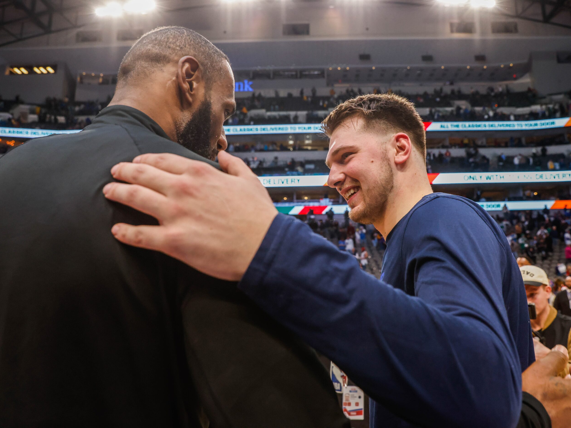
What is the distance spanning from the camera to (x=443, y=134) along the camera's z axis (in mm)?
27072

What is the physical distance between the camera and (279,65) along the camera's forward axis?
28.8m

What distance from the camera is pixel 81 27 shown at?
2638 cm

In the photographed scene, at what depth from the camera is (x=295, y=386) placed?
686mm

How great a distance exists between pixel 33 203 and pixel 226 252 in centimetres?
47

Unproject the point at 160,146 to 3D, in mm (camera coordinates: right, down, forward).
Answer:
(-278, -150, 841)

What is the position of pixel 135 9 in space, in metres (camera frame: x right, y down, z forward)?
(-9.86, -13.42, 24.76)

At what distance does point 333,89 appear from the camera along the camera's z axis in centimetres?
2899

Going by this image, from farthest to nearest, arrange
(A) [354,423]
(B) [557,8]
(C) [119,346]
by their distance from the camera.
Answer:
(B) [557,8] > (A) [354,423] > (C) [119,346]

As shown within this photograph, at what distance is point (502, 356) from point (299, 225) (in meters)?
0.45

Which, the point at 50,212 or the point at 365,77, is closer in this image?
the point at 50,212

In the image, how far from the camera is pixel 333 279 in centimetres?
63

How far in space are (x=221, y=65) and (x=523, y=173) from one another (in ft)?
85.3

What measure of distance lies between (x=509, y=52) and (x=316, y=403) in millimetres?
32730

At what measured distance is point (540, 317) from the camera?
321 cm

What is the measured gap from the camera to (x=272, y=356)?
2.26 ft

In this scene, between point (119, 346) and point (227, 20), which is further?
point (227, 20)

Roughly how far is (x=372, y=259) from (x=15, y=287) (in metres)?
18.3

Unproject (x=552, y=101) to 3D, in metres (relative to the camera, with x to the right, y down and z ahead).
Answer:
(18.44, -7.75, 25.67)

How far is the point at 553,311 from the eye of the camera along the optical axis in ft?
10.6

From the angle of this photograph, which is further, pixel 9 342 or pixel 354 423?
pixel 354 423

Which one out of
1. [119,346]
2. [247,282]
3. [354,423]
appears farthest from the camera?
[354,423]

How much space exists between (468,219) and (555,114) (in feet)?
97.2
